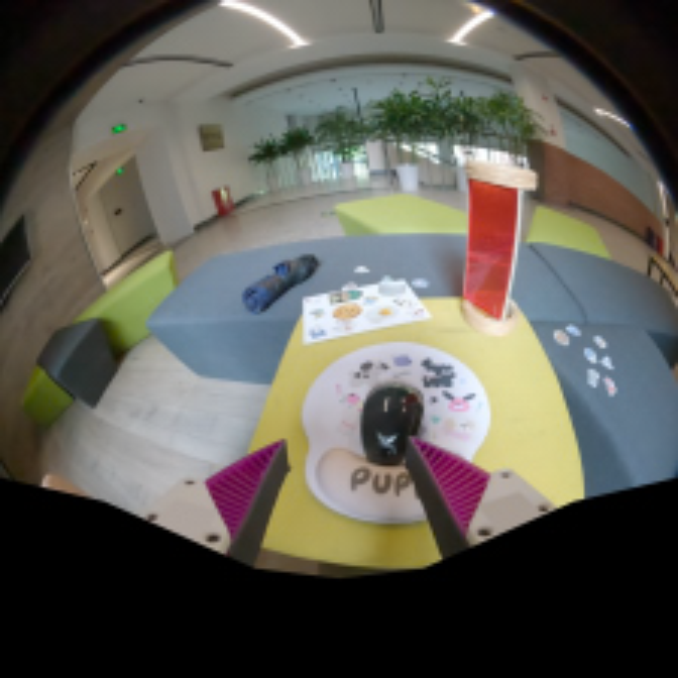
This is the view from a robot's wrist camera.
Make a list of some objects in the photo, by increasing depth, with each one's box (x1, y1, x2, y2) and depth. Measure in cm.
- black computer mouse: [360, 381, 424, 466], 25.3 cm
- blue folded umbrella: [242, 254, 318, 315], 59.5 cm
- green bench: [333, 194, 466, 236], 104.8 cm
- red trash bin: [212, 188, 233, 215], 426.5 cm
- green potted plant: [315, 109, 366, 179], 445.7 cm
- green potted plant: [278, 127, 315, 185], 470.0 cm
- green potted plant: [248, 136, 281, 191], 494.5 cm

